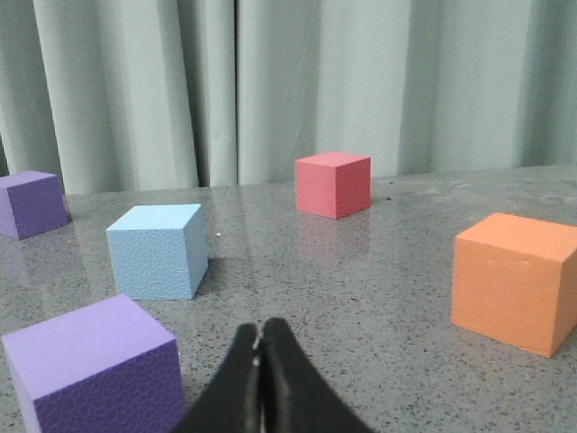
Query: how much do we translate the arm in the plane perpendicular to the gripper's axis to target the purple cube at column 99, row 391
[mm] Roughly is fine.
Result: Before approaching the purple cube at column 99, row 391, the arm must first move 68mm left and 62mm down.
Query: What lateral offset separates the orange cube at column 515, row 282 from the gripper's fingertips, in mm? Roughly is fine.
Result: Lining my fingers up with the orange cube at column 515, row 282 takes a sideways move of 144mm right.
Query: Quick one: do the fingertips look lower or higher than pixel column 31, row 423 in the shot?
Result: The fingertips are higher in the shot.
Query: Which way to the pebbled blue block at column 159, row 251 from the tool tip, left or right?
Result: In this image, the pebbled blue block at column 159, row 251 sits on the gripper's left.
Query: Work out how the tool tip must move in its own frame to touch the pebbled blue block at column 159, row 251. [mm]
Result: The TCP reaches the pebbled blue block at column 159, row 251 after a tool-frame translation of 80mm left, 77mm down and 241mm forward.
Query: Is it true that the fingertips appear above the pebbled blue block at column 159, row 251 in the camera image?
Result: No.
